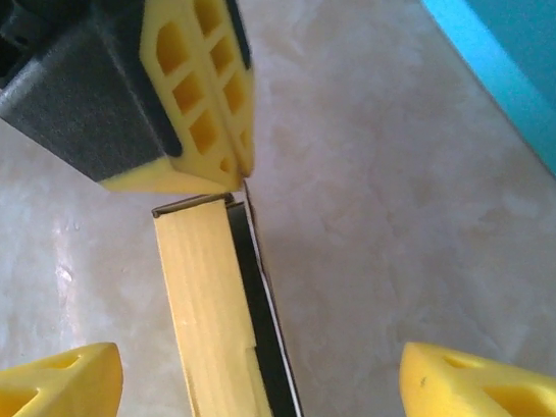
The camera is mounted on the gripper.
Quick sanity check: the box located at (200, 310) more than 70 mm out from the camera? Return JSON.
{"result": true}
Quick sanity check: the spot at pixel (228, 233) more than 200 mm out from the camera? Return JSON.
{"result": false}
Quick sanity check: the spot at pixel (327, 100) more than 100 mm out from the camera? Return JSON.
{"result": true}
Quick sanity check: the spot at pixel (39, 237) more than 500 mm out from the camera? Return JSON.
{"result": false}
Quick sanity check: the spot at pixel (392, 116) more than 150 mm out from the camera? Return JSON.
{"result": true}
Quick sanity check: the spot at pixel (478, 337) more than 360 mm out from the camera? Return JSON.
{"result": false}
